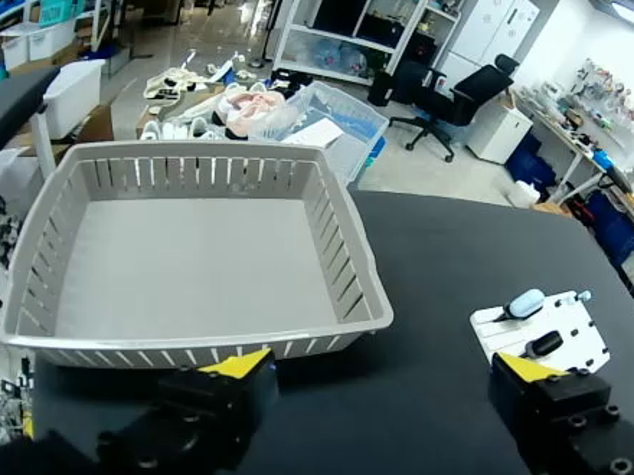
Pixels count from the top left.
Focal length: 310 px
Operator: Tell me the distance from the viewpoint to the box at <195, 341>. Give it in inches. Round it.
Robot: 7
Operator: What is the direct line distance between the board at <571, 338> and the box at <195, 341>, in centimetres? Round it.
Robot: 50
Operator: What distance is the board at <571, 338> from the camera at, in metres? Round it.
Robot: 0.33
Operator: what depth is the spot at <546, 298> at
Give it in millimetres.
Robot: 386
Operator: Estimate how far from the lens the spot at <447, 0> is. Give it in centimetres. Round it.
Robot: 226
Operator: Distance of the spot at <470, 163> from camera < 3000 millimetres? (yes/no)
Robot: Yes
